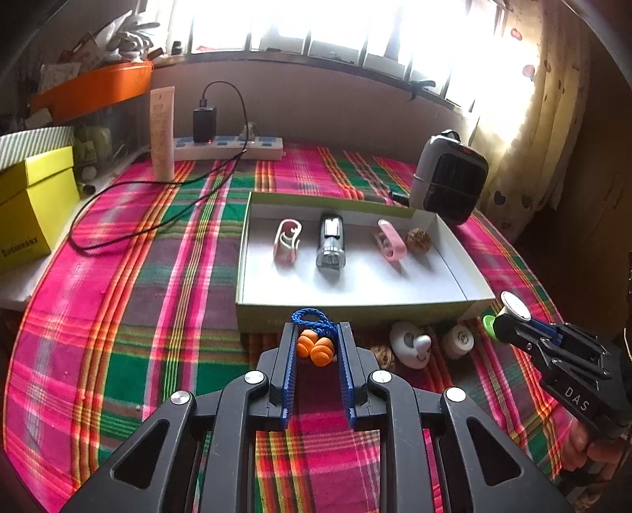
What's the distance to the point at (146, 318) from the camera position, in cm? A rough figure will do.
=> 16 cm
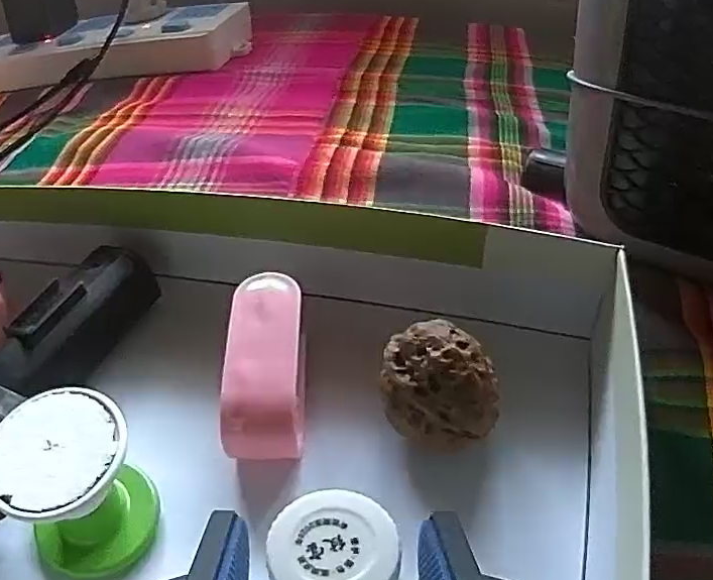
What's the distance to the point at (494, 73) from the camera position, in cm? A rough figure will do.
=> 35 cm
